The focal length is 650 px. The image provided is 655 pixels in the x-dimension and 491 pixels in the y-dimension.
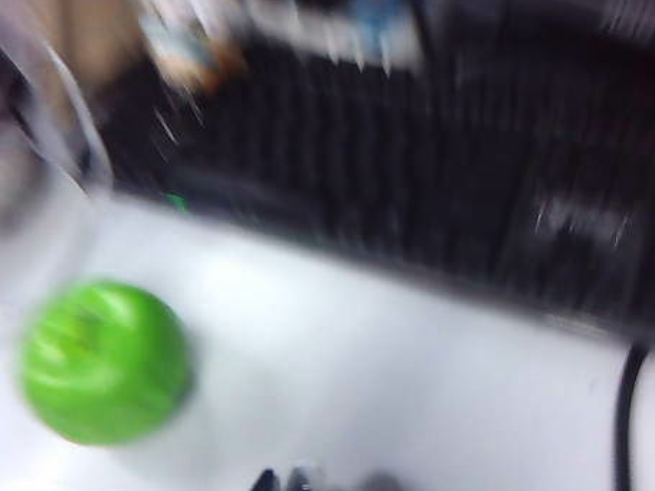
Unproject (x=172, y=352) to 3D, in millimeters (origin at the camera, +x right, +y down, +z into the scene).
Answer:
(-77, 53, 328)

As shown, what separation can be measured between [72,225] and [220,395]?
16.9 centimetres

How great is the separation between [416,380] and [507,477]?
0.07 meters

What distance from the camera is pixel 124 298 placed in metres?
0.33

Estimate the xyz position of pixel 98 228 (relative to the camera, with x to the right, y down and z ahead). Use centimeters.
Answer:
(-15.4, -1.2, 44.6)

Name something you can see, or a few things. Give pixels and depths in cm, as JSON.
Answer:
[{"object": "apple", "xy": [104, 362], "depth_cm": 31.3}]

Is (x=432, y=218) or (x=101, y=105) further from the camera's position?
(x=101, y=105)

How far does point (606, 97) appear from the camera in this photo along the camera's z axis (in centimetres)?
36.8

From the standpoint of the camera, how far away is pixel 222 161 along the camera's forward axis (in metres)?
0.41

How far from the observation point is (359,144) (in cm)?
39.4

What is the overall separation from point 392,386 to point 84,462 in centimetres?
17.1

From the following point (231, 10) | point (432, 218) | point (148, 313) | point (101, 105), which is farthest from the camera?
point (101, 105)

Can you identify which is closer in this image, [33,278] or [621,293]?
[621,293]

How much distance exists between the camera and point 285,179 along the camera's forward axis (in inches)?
15.53

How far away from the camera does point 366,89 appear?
0.41m

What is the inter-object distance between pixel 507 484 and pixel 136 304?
20.3 centimetres

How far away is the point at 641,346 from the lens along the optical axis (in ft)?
1.14

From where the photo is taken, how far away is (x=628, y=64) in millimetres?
389
